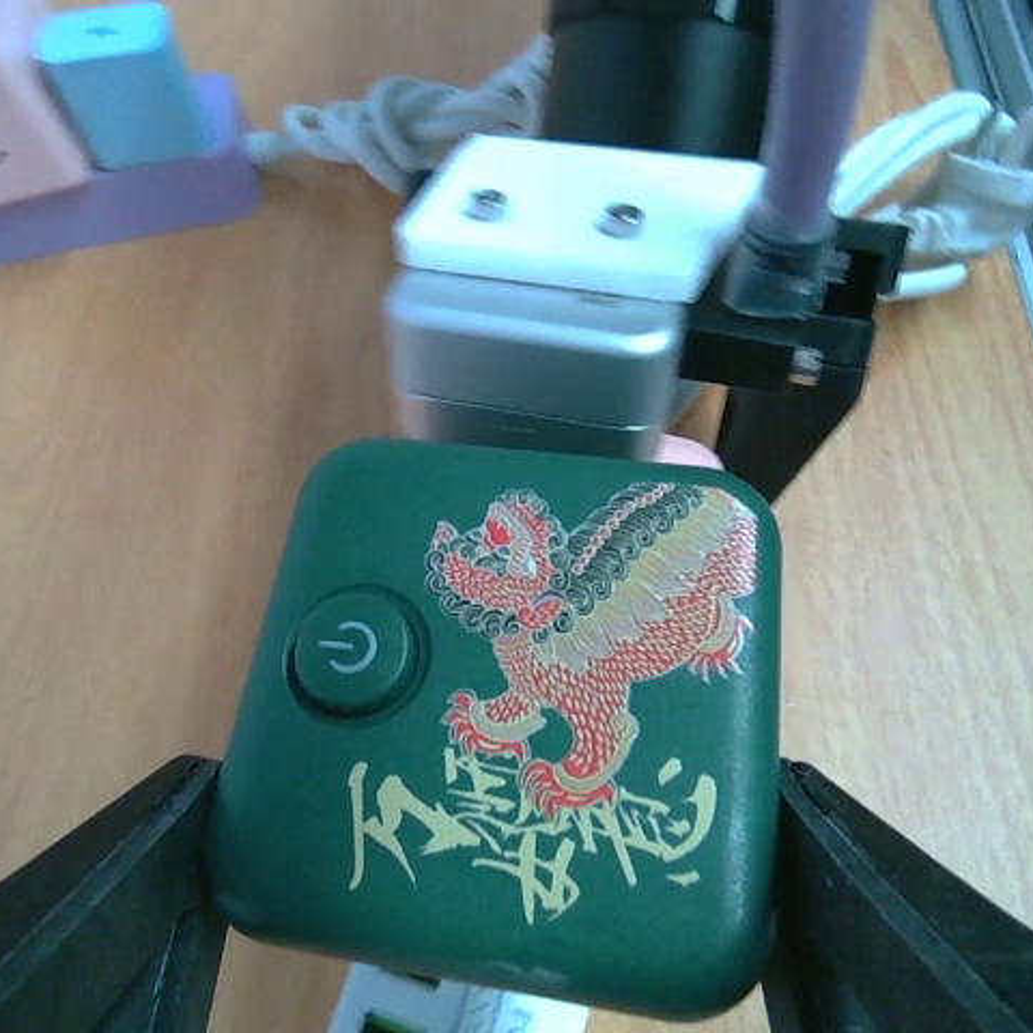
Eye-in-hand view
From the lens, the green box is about 7.9 centimeters away.
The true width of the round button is 1.2 centimeters.
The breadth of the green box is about 5.3 centimeters.
